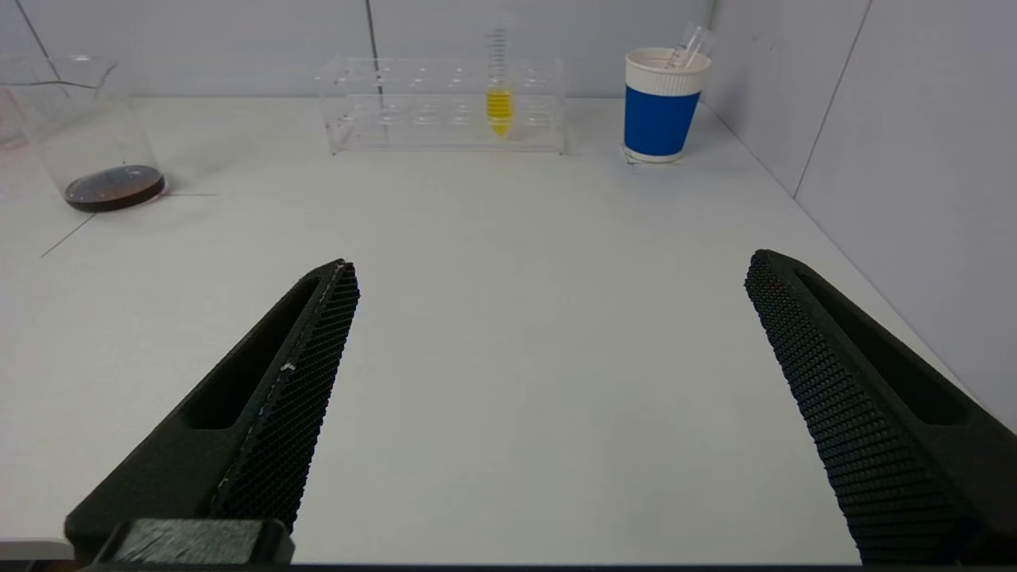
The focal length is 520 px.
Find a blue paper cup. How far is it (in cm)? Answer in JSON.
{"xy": [662, 88], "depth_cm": 45.6}
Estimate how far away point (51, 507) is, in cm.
22.6
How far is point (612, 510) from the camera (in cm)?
22.8
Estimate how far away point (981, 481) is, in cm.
6.6
